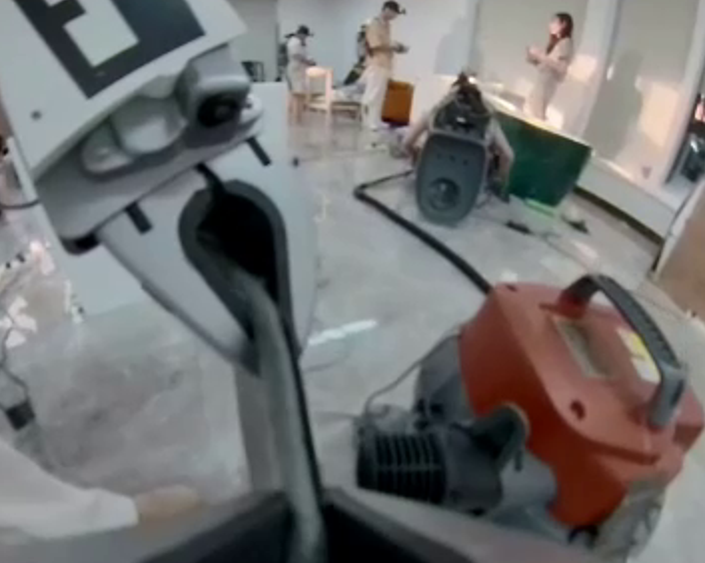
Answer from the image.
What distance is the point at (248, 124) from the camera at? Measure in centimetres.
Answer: 12.9 cm
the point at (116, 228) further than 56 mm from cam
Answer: yep
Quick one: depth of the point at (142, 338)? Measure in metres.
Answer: 0.704 m
